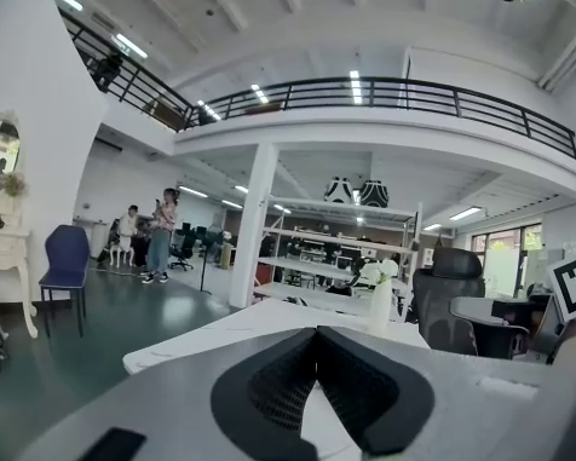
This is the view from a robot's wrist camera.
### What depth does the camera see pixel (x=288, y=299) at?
72.9 inches

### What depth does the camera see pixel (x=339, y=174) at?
145.8 inches

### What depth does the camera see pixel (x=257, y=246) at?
98.2 inches

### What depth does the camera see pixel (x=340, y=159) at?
118.6 inches

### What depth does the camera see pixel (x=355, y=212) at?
89.1 inches

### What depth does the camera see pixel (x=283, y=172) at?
156.5 inches

